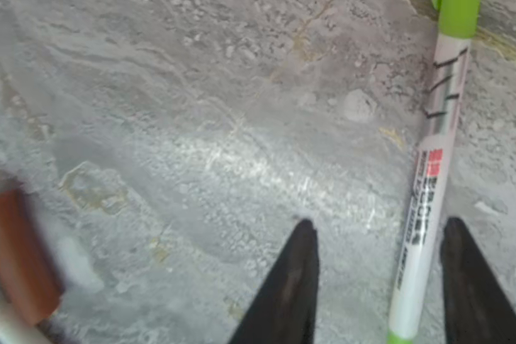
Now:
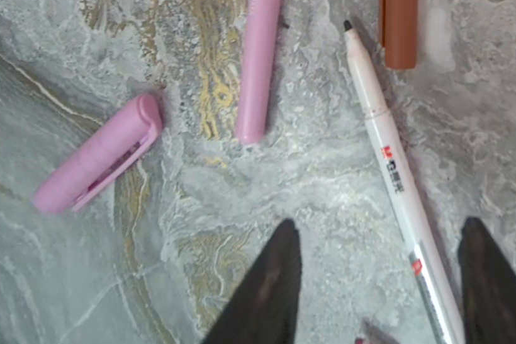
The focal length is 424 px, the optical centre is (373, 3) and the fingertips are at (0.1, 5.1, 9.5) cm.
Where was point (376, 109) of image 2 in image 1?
out of view
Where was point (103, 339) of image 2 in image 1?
out of view
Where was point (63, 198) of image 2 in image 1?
out of view
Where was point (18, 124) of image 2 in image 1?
out of view
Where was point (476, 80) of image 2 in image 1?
[127, 289]
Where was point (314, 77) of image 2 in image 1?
out of view
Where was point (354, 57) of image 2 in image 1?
out of view
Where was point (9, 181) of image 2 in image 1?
out of view
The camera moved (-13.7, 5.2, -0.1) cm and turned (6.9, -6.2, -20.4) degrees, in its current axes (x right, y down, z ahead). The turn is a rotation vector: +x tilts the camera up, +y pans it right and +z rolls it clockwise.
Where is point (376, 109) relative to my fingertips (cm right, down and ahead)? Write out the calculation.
Match in image 1: out of view, so can't triangulate
Estimated depth ~ 14.7 cm
Right of the camera ~ 0.1 cm
Down from the camera ~ 3.4 cm
Offset = (right, down, depth) - fingertips = (0.1, 3.4, 14.7) - (0.1, 5.1, 9.5) = (0.0, -1.7, 5.2) cm
If I closed now, would that point be between the fingertips? no
